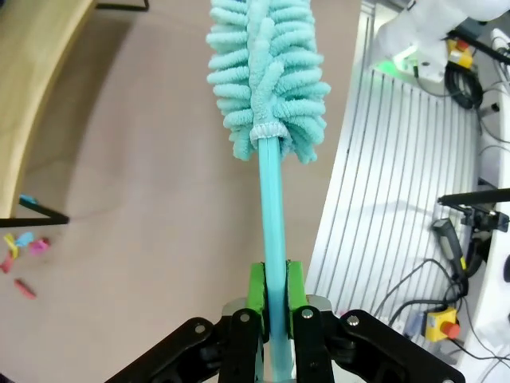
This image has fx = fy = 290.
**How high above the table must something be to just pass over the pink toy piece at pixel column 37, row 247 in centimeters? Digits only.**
15.8

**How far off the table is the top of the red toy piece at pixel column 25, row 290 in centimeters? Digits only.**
15.4

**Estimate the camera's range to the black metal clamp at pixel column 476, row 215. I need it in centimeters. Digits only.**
60.9

